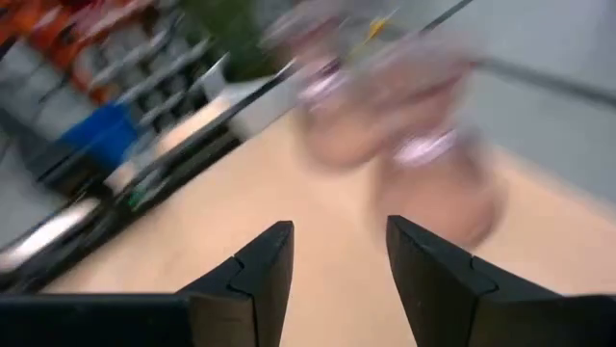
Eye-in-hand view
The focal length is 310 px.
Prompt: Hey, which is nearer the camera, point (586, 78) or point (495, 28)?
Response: I'd say point (586, 78).

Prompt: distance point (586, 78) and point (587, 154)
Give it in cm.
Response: About 42 centimetres apart.

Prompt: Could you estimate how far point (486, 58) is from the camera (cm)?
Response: Approximately 159 centimetres.

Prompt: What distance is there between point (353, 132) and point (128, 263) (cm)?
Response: Just about 41 centimetres.

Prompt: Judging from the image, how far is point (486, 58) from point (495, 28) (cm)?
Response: Somewhere around 28 centimetres.

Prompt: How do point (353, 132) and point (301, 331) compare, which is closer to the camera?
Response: Point (301, 331) is closer to the camera.

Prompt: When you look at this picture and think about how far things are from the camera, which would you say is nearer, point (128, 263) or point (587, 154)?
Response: Should be point (128, 263).

